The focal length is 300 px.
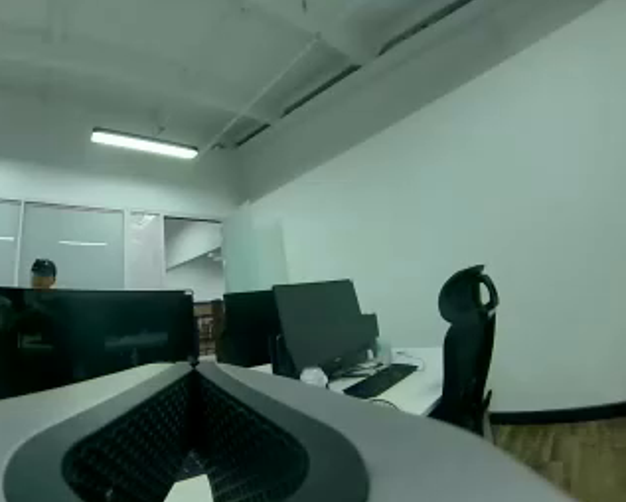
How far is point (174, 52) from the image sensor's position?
2275 millimetres

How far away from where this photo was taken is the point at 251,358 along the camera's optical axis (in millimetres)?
1376

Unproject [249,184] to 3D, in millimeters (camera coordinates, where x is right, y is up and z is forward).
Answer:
(-866, 943, 4115)

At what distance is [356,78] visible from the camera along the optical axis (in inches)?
114.51

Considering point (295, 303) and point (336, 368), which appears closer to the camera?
point (295, 303)

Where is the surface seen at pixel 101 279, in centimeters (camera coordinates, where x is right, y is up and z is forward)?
(-219.3, -36.3, 261.3)

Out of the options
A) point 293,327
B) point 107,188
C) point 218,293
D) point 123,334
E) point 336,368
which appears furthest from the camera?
point 218,293

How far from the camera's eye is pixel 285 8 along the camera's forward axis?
1.955m

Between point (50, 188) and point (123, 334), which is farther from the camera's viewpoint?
point (50, 188)

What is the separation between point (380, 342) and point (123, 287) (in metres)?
2.656

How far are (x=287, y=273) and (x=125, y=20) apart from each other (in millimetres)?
3075

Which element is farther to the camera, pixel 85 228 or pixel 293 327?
pixel 85 228

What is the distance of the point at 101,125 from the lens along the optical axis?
2743 millimetres

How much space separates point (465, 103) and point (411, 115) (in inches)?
18.63

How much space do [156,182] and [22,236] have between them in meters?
1.737

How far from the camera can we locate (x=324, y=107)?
10.714 feet

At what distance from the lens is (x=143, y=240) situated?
3044 mm

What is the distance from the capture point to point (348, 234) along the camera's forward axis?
2989 mm

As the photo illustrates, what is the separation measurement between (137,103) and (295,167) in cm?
205.8

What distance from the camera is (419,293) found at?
2.513m

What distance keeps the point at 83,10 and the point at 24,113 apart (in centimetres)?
155.3

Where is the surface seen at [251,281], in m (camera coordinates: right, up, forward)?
(-0.696, -0.366, 3.456)

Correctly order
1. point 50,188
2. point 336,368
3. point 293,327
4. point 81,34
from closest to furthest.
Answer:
point 293,327 < point 336,368 < point 81,34 < point 50,188
